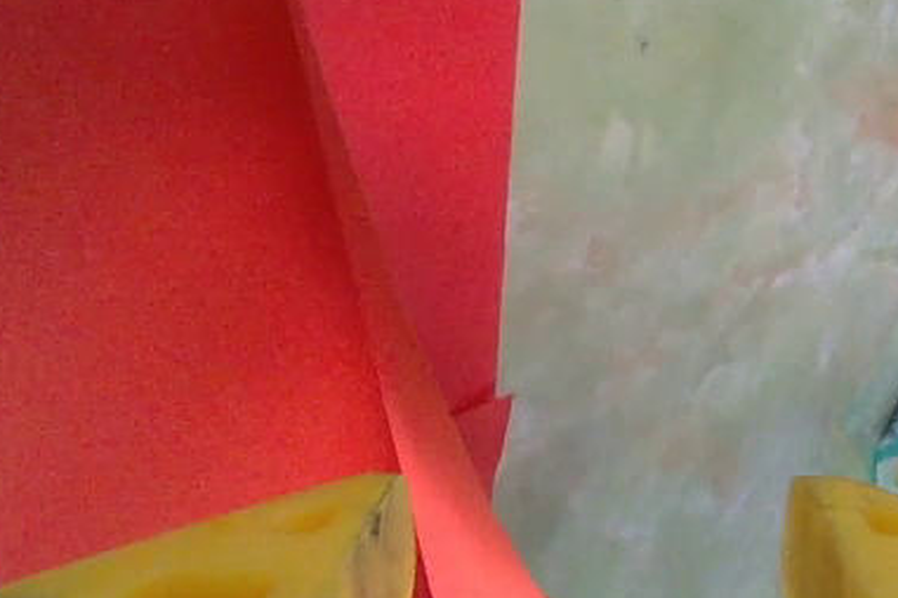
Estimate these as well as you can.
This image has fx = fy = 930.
Q: is the paper seen at (149,302) more right than the gripper fingers
(Y/N)
A: N
